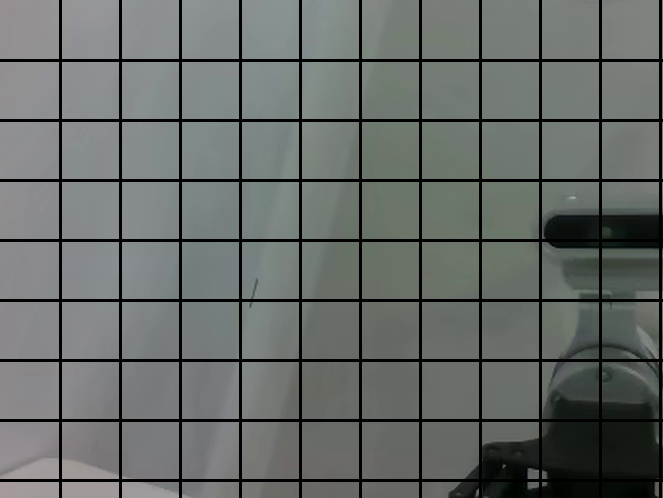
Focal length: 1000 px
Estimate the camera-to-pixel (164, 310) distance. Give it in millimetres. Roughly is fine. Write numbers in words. One thousand forty-nine millimetres
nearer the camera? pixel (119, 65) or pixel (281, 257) Pixel (119, 65)
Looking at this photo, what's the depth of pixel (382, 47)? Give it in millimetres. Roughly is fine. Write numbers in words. One thousand five hundred fifty-six millimetres
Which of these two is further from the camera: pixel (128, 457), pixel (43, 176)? Pixel (128, 457)
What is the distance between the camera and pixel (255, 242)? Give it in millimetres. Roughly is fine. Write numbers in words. One thousand two hundred sixty-six millimetres
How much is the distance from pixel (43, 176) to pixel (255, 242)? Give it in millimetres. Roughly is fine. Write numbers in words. Five hundred thirty-eight millimetres
